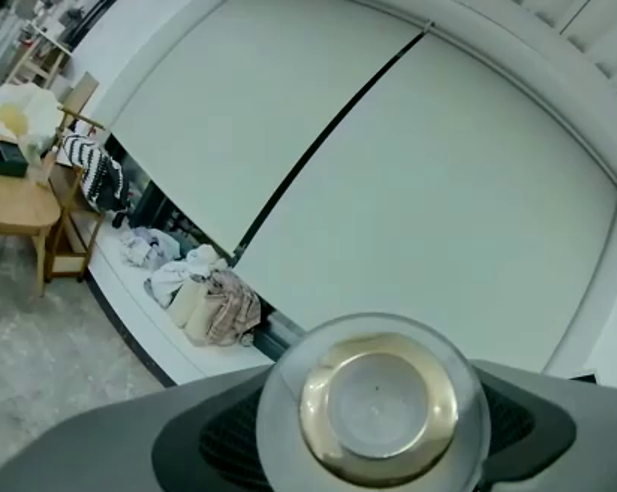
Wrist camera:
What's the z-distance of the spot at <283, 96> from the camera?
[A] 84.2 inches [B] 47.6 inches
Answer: B
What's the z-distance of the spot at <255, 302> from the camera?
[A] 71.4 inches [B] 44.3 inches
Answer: B
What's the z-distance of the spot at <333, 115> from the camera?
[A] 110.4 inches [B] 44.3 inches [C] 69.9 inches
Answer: B
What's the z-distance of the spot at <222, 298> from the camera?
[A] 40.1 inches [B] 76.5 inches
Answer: A
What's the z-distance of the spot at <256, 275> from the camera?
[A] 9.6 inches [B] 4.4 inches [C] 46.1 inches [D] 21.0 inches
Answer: C
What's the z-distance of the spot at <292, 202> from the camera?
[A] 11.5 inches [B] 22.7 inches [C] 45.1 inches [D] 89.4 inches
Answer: C
